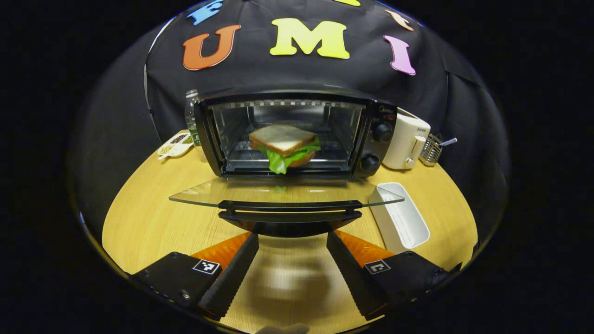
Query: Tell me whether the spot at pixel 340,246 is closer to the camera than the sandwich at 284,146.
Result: yes
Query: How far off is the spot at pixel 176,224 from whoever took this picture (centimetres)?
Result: around 19.2 centimetres
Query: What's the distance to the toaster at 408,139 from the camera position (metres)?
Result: around 0.252 metres
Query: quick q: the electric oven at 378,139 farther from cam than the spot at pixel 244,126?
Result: no
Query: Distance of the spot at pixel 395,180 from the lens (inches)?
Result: around 11.7 inches
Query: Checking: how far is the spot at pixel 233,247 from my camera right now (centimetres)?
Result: around 10.2 centimetres
